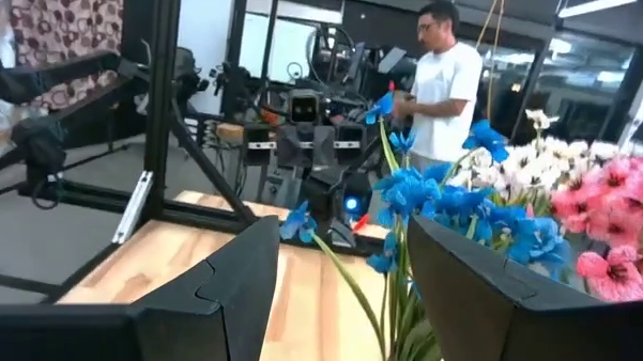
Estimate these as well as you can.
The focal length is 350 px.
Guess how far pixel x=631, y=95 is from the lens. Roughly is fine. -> about 3963 mm
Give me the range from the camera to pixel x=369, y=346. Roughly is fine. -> about 517 mm
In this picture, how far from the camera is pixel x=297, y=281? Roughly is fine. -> about 636 mm
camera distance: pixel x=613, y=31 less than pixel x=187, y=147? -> no
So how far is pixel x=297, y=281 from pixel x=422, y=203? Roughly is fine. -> about 432 mm
